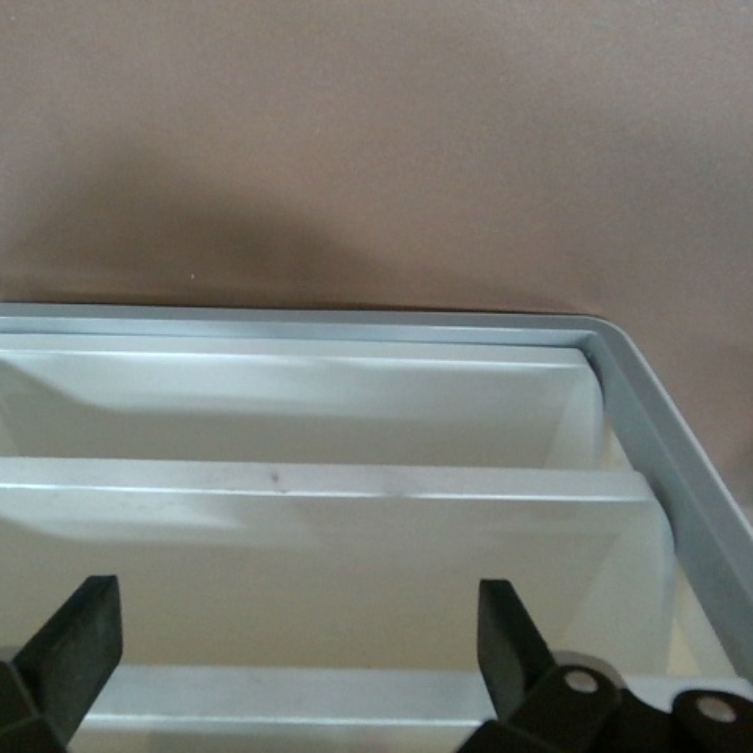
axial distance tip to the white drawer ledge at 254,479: 2.8 centimetres
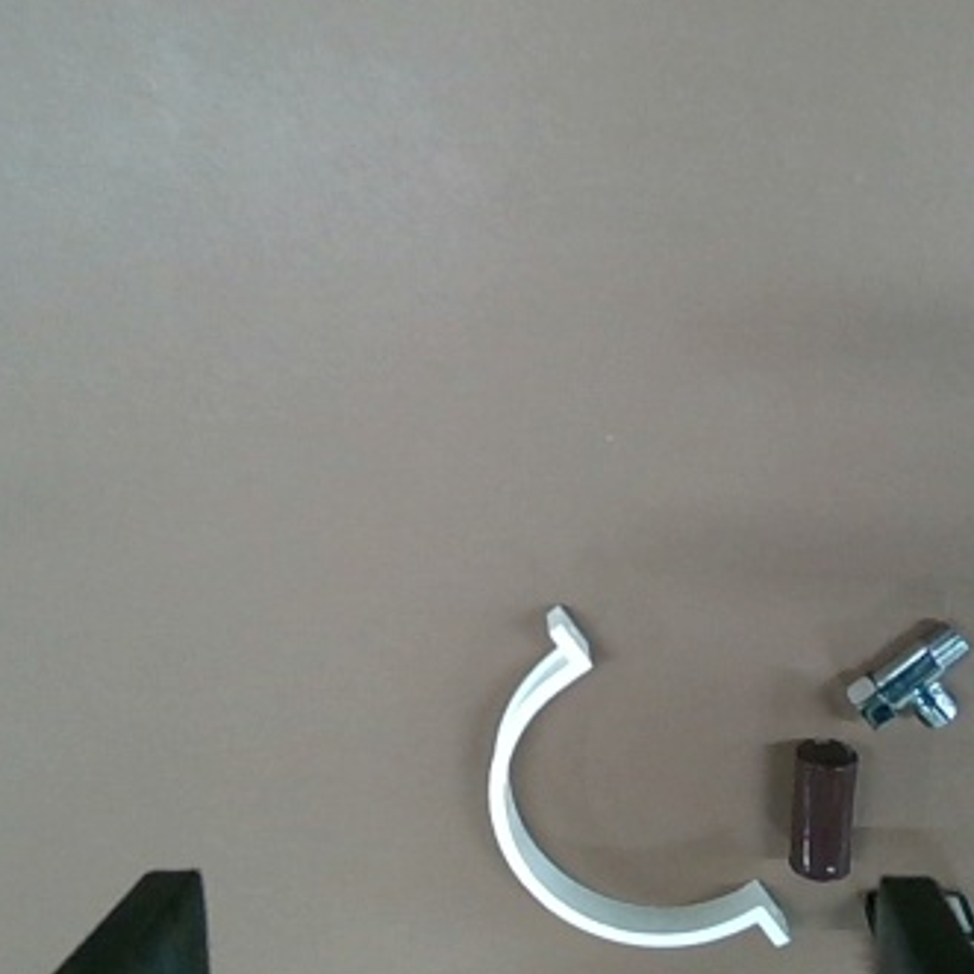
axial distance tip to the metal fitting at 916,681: 36.1 centimetres
